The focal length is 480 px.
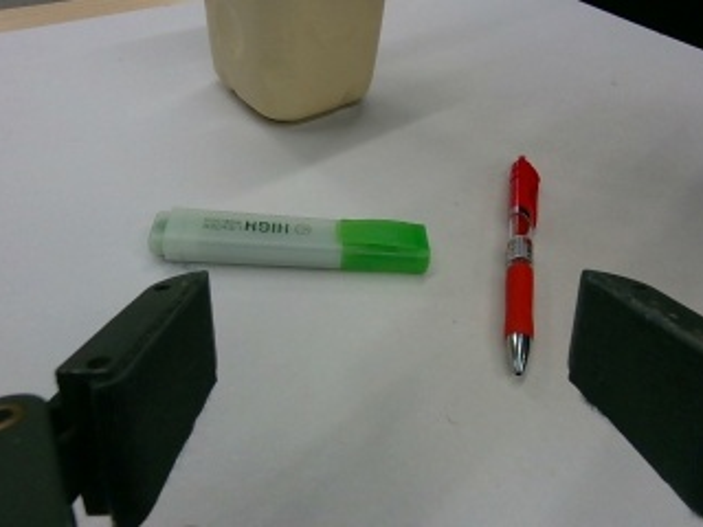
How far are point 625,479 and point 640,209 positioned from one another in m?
0.168

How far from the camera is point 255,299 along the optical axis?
19.9 centimetres

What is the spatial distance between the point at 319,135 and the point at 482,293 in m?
0.140

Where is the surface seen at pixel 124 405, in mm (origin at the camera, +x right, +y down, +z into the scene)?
(-31, 19, 64)

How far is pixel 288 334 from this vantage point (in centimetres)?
18.9

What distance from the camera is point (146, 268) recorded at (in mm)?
204

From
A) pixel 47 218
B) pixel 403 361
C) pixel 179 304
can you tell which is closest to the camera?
pixel 179 304

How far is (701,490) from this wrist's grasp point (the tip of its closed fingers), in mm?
66

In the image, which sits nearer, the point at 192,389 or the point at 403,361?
the point at 192,389

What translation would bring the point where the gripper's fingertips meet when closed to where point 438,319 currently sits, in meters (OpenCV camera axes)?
(0.026, 0.016, 0.089)

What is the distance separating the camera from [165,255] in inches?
7.98

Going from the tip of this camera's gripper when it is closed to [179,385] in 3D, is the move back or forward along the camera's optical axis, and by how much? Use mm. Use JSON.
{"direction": "back", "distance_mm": 32}

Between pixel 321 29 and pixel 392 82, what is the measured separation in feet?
0.345

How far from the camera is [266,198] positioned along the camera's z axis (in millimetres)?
244

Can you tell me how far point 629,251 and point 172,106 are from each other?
0.897 ft

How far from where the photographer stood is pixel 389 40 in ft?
1.299

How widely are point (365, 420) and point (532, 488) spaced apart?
60 mm

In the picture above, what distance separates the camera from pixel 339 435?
16.4cm

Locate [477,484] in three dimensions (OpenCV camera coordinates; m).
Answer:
(0.042, 0.074, 0.158)

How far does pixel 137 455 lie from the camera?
0.222 ft

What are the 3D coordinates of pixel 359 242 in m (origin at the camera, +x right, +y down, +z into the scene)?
(0.003, -0.009, 0.210)

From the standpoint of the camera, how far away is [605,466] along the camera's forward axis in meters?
0.166

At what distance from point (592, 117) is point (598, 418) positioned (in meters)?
0.247

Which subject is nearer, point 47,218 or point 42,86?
point 47,218

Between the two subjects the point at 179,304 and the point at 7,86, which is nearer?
the point at 179,304

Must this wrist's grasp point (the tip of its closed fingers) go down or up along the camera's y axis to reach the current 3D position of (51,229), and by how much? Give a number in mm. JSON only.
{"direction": "up", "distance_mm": 23}

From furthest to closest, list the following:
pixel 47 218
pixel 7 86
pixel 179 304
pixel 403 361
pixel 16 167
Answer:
pixel 7 86 → pixel 16 167 → pixel 47 218 → pixel 403 361 → pixel 179 304
